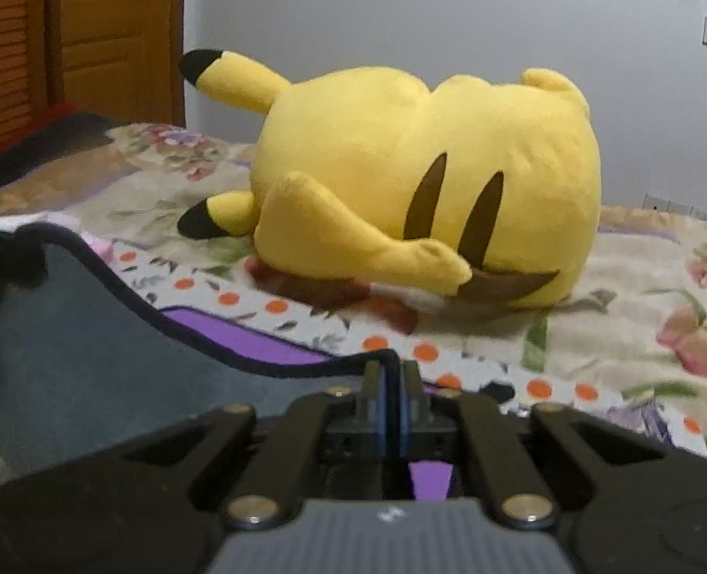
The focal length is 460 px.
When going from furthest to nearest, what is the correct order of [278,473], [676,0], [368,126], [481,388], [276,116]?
1. [676,0]
2. [276,116]
3. [368,126]
4. [481,388]
5. [278,473]

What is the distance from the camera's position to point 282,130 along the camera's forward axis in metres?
0.472

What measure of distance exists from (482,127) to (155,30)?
5.537 feet

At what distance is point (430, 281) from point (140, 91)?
167.3 centimetres

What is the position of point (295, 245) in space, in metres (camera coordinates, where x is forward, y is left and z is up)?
(0.428, 0.054, 0.038)

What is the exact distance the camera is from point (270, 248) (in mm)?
454

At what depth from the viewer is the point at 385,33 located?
4.595 ft

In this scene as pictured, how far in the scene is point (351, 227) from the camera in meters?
0.399

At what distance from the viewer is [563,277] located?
16.69 inches

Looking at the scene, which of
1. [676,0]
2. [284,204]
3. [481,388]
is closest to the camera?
[481,388]

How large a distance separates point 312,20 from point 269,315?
4.721 ft

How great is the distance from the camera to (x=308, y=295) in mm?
480

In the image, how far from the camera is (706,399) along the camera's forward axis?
0.331 metres

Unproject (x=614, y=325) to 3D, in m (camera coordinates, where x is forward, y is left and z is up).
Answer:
(0.447, -0.280, -0.044)

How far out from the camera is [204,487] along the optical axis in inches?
2.58

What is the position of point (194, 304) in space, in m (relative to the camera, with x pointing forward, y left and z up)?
(0.427, 0.152, -0.017)

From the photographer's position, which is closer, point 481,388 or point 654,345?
point 481,388

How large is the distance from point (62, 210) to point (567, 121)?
68.4cm

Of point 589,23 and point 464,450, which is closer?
point 464,450

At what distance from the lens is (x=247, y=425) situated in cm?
8.5

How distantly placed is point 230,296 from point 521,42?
127.0cm

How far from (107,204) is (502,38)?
122.6 centimetres
